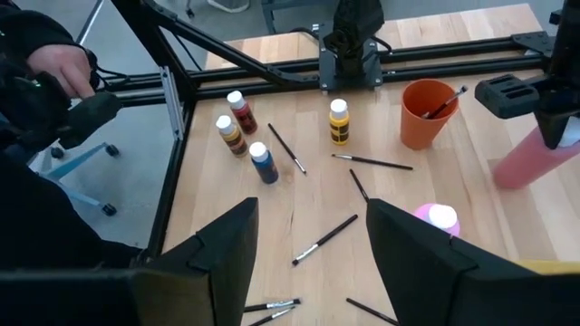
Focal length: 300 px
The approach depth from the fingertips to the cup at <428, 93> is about 0.389 m.
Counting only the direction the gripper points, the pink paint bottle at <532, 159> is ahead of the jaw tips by 0.250 m.
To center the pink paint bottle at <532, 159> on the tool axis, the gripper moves 0.297 m to the right and 0.072 m down.
